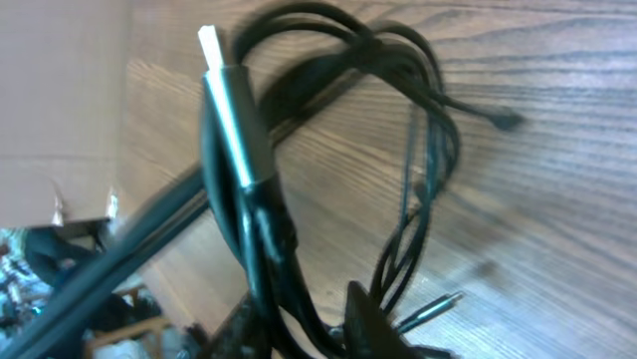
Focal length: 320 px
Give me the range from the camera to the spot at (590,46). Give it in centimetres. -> It's roughly 19.1cm from the lens.
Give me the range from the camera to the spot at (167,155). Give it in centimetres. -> It's roughly 56.7cm from the lens.
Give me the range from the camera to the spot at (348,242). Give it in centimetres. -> It's roughly 31.4cm from the lens.
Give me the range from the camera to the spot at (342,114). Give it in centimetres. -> It's roughly 31.2cm from the lens.
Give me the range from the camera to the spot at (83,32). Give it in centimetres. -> It's roughly 61.4cm from the lens.
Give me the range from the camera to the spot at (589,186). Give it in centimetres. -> It's roughly 19.3cm from the lens.
